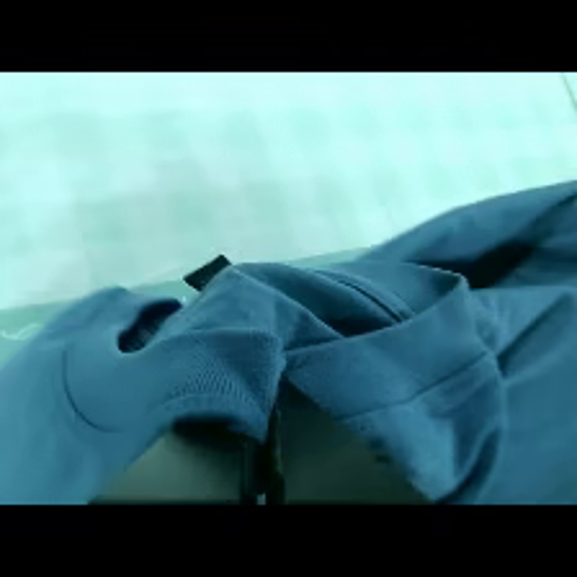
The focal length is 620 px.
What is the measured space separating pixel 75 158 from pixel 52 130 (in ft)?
0.091

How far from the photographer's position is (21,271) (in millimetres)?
442

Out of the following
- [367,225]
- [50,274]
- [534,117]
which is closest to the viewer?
[50,274]

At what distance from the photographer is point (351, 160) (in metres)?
0.630

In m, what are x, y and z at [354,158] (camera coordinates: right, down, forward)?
(0.087, -0.143, 0.632)

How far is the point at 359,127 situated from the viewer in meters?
0.648

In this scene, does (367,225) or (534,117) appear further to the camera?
(534,117)

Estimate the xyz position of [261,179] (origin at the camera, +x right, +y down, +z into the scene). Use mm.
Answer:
(-7, -110, 570)

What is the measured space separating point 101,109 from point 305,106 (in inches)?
8.22

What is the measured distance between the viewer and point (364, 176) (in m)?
0.633

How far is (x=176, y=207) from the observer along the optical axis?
519 mm

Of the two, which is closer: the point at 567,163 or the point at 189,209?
the point at 189,209

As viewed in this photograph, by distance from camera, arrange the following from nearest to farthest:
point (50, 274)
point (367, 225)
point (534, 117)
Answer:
point (50, 274)
point (367, 225)
point (534, 117)

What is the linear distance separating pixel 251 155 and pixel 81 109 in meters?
0.154

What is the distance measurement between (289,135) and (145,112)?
0.474 feet

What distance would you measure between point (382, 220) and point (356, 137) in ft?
0.301

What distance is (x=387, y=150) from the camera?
2.161ft

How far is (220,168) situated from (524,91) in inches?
18.60

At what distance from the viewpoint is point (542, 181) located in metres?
0.768

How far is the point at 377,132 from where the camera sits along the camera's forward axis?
65.8cm

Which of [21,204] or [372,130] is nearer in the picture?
[21,204]

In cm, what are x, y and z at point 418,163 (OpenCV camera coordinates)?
(16.3, -14.8, 67.6)

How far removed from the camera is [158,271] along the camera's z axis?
493 mm
